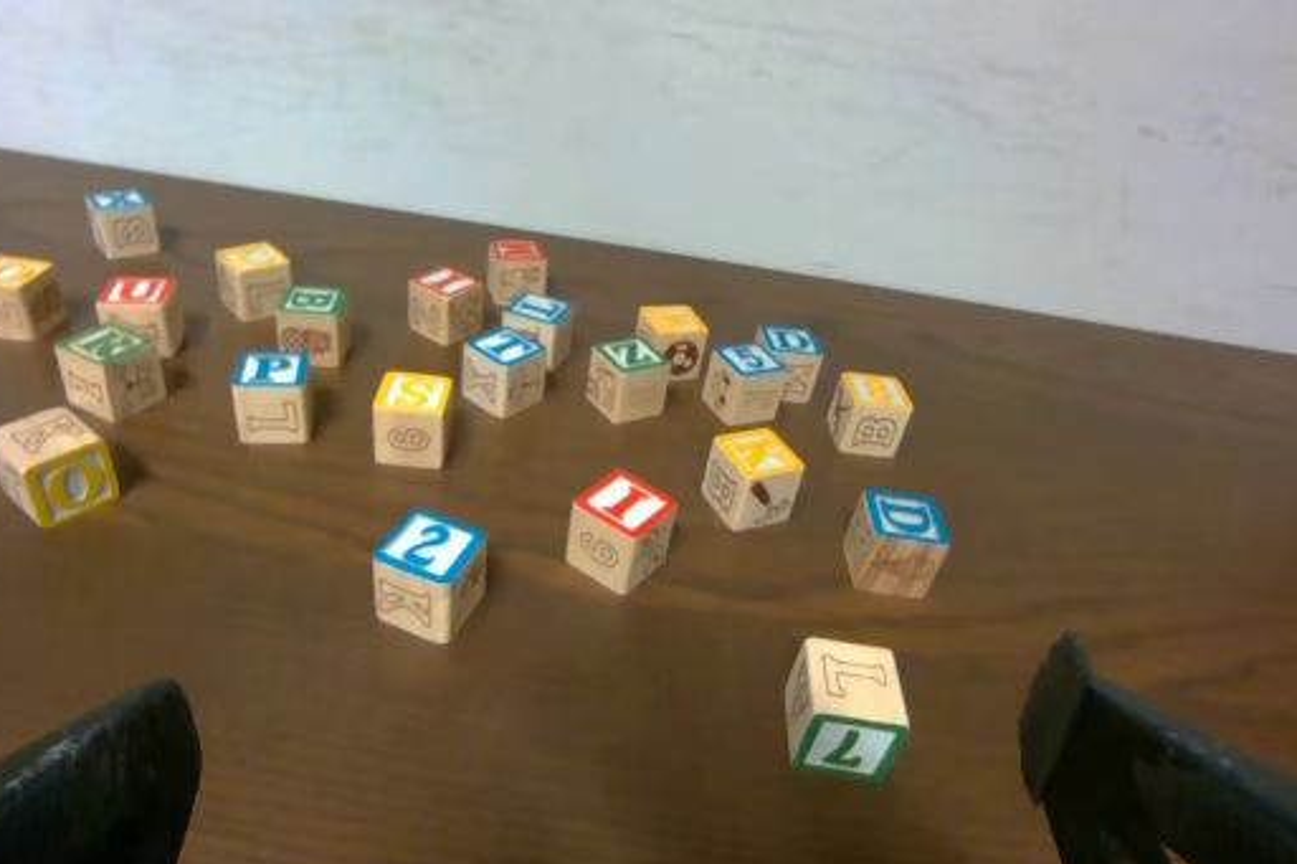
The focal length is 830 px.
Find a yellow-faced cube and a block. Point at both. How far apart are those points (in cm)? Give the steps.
Yellow-faced cube: pixel (753, 467), depth ≈ 34.4 cm
Block: pixel (434, 553), depth ≈ 27.9 cm
Gap across the image ≈ 12.3 cm
Depth gap = 34.4 − 27.9 = 6.5 cm
Straight-line distance = √(gap across the image² + depth gap²) = √(12.3² + 6.5²) = 13.9 cm
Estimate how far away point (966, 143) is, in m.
0.53
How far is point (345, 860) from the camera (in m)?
0.22
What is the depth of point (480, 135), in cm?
56.2
